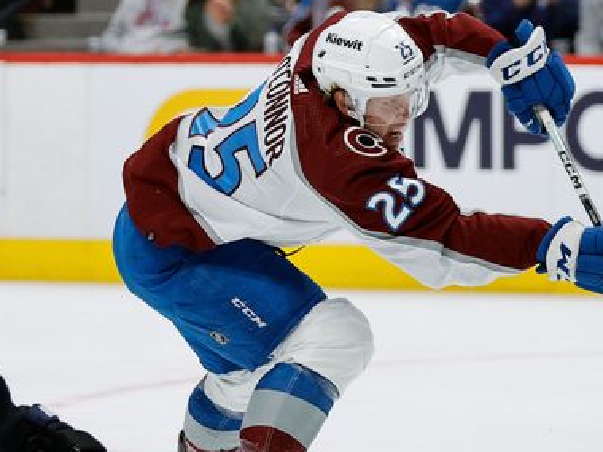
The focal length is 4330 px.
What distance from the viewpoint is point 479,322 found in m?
15.4

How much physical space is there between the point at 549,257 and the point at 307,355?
2.62 ft

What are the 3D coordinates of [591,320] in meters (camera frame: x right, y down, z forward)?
(1.04, 0.34, 15.50)

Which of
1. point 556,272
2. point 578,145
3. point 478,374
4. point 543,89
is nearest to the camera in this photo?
point 556,272

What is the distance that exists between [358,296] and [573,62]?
1.25 metres

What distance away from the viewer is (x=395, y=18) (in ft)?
29.0

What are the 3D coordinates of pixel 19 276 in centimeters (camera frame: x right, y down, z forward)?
(-118, 21, 1810)

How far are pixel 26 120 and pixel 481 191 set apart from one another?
82.8 inches

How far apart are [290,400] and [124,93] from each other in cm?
986

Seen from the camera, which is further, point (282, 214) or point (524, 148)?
point (524, 148)

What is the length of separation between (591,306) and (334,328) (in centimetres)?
815

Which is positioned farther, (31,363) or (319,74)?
(31,363)

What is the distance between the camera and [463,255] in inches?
304

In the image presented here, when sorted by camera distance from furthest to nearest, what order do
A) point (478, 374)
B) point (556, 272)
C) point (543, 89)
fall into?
1. point (478, 374)
2. point (543, 89)
3. point (556, 272)

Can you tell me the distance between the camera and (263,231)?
28.1 feet

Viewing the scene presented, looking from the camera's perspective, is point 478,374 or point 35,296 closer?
point 478,374

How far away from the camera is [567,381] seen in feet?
41.7

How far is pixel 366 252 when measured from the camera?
57.7 ft

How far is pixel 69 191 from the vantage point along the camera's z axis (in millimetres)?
18005

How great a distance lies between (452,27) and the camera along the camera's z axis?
9.10 meters

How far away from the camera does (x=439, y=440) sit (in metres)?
10.8

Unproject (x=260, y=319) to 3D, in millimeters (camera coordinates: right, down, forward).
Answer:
(-81, 183, 8493)

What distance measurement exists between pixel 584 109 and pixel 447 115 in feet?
2.14
